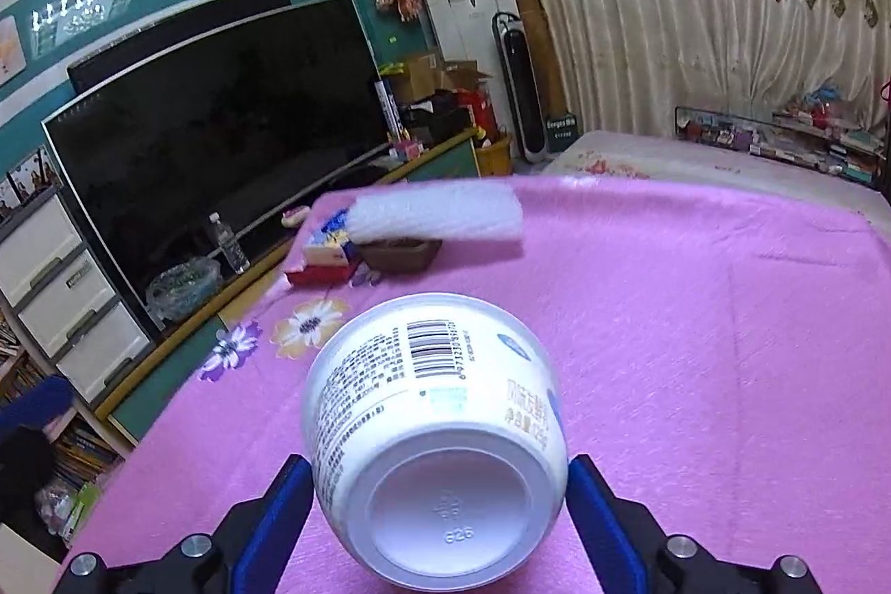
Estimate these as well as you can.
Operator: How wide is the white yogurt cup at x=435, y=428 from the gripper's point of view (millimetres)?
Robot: About 68 mm.
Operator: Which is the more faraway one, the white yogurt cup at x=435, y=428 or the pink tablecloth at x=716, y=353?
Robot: The pink tablecloth.
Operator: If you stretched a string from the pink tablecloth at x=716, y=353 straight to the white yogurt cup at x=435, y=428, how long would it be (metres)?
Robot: About 0.201 m.
